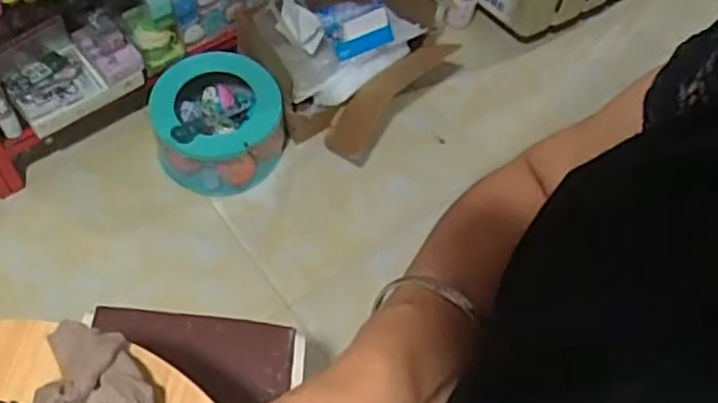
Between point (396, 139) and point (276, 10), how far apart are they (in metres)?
0.42

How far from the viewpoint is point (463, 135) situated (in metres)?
1.76

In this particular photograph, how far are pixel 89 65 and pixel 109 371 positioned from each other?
3.136 ft

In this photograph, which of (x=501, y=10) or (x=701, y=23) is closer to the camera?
(x=501, y=10)

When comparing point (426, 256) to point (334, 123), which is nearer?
point (426, 256)

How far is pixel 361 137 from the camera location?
1.65 metres

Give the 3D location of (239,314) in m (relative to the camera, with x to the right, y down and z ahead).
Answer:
(-0.244, 0.228, 1.422)

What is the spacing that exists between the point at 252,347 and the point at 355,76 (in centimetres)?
78.1

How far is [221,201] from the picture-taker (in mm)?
1535

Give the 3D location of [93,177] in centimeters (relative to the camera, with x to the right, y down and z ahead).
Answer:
(-59.9, -4.9, 150.0)

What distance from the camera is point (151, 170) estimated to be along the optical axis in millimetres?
1524

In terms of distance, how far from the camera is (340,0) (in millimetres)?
1684

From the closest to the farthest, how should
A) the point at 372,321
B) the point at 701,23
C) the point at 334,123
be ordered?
the point at 372,321 < the point at 334,123 < the point at 701,23

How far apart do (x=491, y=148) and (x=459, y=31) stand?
32.5cm

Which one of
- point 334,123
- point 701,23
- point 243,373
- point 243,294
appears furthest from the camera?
point 701,23

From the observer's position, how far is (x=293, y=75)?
1.52 m

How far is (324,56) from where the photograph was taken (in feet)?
5.18

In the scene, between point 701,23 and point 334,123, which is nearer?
point 334,123

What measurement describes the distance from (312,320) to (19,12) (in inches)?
33.54

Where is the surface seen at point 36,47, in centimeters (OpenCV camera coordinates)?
(-70.4, -33.4, 140.3)

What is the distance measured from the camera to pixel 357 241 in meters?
1.52

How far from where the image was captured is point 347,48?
1.58 metres

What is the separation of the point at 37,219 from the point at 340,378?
52.78 inches
